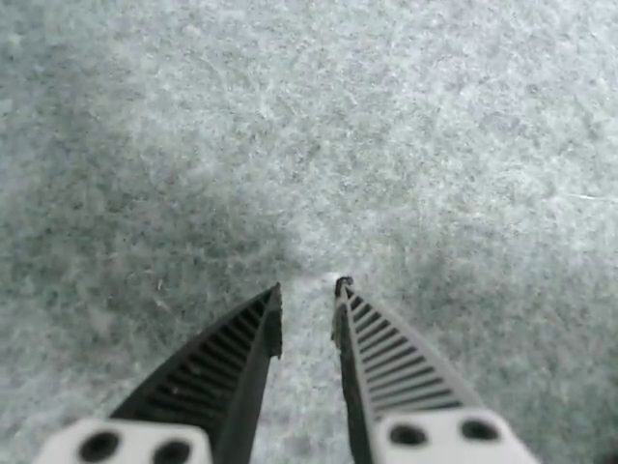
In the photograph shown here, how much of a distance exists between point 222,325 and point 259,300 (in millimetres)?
15

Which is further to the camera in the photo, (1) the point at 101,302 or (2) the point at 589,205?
(2) the point at 589,205

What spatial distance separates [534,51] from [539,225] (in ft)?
0.299

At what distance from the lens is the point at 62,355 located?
130mm

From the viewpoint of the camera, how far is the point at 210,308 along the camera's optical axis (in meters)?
0.143

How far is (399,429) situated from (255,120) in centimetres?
12.5

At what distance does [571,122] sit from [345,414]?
168 millimetres

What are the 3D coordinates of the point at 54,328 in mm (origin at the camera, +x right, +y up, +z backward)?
(-77, -29, -132)

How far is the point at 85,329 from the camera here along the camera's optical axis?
133 millimetres

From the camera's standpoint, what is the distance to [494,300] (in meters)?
0.168

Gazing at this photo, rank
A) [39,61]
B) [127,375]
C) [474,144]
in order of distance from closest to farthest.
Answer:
[127,375] → [39,61] → [474,144]

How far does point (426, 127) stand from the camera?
7.26 inches

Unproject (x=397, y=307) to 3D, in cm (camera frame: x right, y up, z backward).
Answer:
(3.2, -2.8, -15.8)

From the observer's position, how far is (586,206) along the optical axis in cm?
19.2

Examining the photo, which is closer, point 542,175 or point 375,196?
point 375,196

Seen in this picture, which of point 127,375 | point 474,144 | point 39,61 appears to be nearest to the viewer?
point 127,375

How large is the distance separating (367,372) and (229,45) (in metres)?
0.139

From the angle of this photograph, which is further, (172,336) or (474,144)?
(474,144)

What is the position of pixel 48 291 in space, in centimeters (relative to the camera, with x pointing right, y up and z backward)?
(-8.0, -1.8, -13.4)

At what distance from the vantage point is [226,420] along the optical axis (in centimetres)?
8.2

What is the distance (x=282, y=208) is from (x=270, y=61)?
0.206 ft

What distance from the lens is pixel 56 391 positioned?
127 millimetres

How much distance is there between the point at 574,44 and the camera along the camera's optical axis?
0.221 metres
